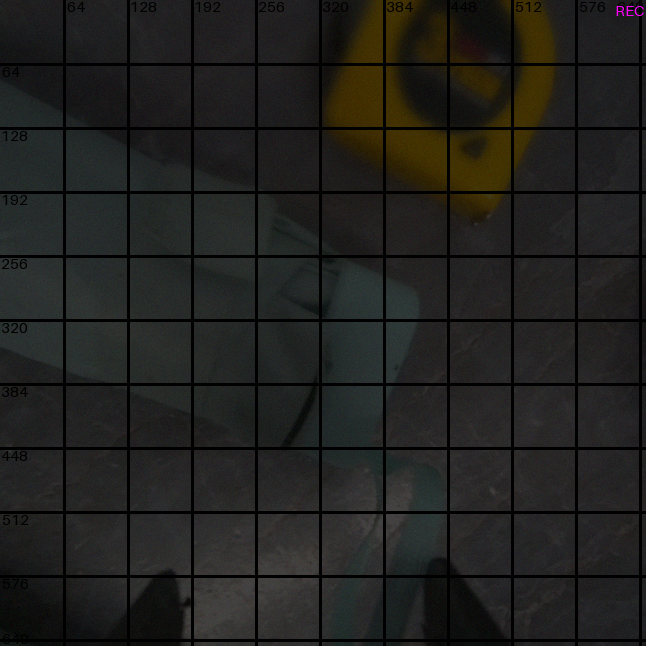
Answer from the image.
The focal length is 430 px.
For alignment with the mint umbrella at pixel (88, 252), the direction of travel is left.
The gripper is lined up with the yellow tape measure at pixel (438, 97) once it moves 3.9 cm right and 9.5 cm up.
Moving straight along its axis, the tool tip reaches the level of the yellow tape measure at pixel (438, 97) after 7.9 cm.
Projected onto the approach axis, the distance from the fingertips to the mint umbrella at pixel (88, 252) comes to 4.7 cm.
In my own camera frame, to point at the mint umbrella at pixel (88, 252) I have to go up.
